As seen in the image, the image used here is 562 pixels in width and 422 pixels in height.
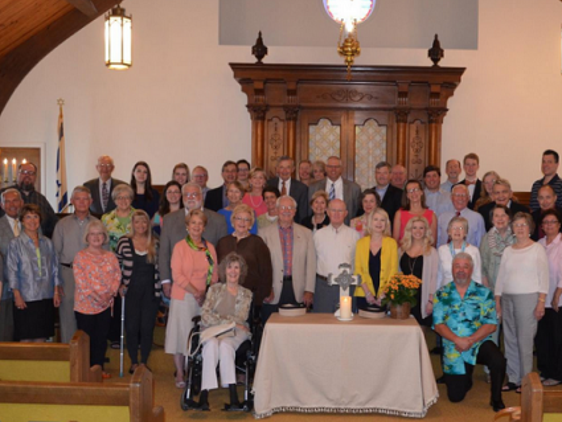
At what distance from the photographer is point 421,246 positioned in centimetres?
568

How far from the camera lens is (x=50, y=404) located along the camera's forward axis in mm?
2825

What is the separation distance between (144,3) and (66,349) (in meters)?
7.89

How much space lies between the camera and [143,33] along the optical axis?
10328 mm

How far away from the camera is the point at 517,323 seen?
5412 millimetres

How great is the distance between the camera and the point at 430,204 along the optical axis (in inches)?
277

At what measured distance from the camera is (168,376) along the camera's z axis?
20.3ft

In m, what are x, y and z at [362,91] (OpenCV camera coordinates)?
(1.20, -1.74, 9.59)

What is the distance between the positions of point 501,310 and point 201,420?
2659 mm

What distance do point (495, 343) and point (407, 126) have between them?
474cm

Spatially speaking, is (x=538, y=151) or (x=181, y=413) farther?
(x=538, y=151)

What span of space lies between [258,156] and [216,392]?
179 inches

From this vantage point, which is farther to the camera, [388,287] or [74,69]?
[74,69]

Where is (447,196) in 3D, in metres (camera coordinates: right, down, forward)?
(1.76, -0.15, 6.84)

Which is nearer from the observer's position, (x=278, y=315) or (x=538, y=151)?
(x=278, y=315)

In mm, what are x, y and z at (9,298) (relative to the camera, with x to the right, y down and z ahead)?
(-2302, 745, 5926)

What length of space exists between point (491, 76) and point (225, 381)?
6.95 m

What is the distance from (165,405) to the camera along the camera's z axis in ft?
17.6

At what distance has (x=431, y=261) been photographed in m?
5.67

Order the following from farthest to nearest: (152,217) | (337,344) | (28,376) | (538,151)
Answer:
(538,151), (152,217), (337,344), (28,376)

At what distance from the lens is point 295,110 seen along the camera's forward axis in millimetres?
9618

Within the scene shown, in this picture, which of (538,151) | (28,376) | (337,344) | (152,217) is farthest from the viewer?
(538,151)

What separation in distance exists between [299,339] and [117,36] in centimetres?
436
